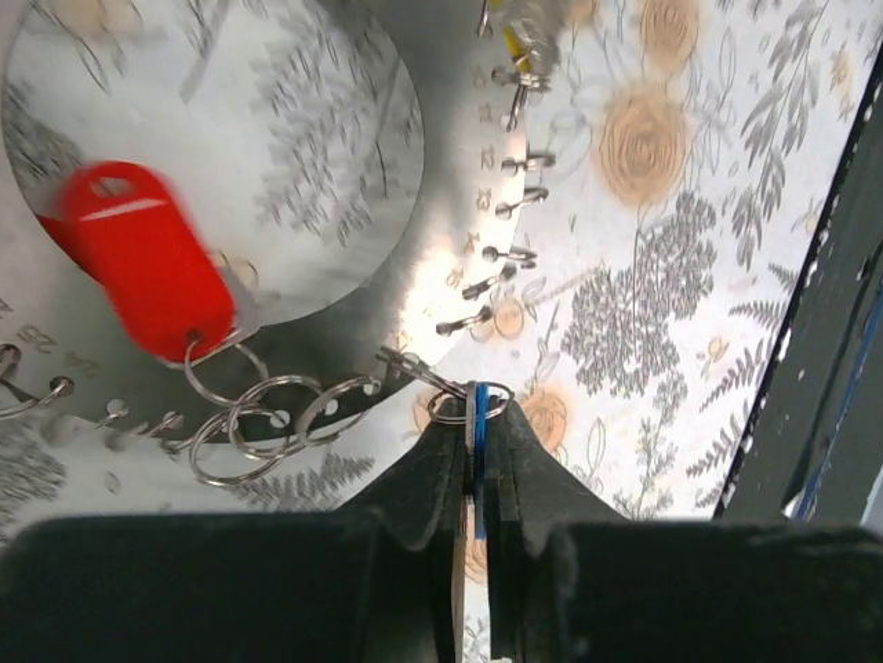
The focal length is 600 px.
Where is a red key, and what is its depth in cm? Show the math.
Position in the image: (123, 231)
Edge pixels: (79, 170), (216, 347)
Size in the image = √((216 − 79)² + (347 − 170)²) = 224 px
Actual size ≈ 4.8 cm
Depth = focal length × actual size ÷ size in the image = 600 × 4.8 ÷ 224 = 12.9 cm
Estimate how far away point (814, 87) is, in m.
0.242
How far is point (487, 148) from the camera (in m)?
0.180
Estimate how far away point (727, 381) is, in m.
0.257
